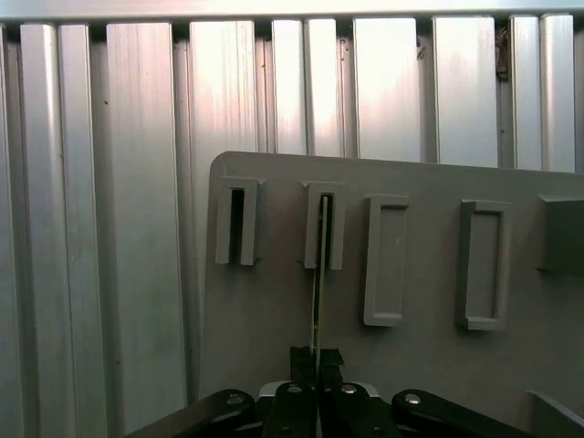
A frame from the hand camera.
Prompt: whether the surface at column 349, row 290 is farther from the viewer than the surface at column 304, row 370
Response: Yes.

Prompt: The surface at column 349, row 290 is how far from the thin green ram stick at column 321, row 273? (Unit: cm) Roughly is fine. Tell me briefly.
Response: Just about 3 cm.

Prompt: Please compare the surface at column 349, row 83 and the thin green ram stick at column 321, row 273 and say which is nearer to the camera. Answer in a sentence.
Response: That's the thin green ram stick at column 321, row 273.

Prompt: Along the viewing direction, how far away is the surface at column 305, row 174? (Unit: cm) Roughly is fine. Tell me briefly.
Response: Maybe 17 cm.

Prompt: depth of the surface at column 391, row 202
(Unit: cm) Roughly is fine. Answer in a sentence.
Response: The surface at column 391, row 202 sits about 16 cm away.

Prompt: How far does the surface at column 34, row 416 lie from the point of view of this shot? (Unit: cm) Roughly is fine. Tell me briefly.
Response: Roughly 17 cm from the viewpoint.

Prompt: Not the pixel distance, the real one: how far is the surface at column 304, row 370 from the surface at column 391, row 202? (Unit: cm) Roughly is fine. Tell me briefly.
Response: About 8 cm, straight-line.

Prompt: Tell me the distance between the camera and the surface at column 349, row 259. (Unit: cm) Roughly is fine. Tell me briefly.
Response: 17 cm from the camera.

